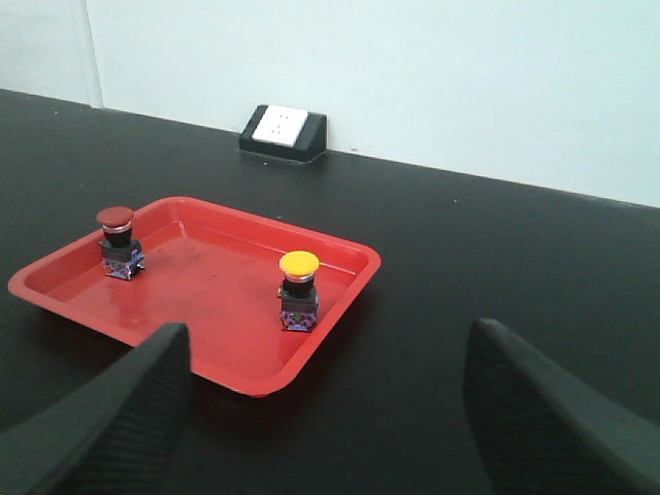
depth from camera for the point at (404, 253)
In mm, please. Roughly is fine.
667 mm
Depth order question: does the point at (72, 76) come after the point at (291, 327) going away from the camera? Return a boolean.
true
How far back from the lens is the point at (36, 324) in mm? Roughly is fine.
515 mm
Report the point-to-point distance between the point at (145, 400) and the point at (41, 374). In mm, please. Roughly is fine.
437 mm
